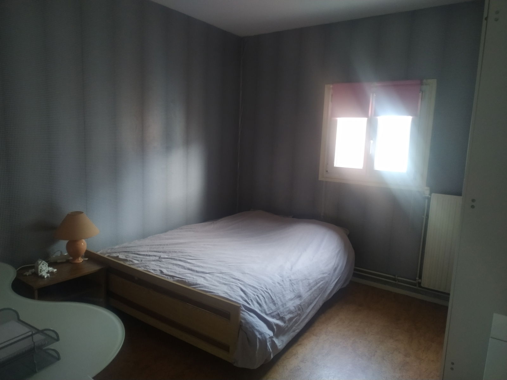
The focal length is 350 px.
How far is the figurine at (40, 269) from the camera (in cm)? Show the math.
Opposite edges: (23, 274), (56, 270)
Physical size ≈ 20.9 cm
Size in the image = √((56 − 23)² + (274 − 270)²) = 33 px
Depth = focal length × physical size / size in the image = 350 × 20.9 / 33 = 221.7 cm
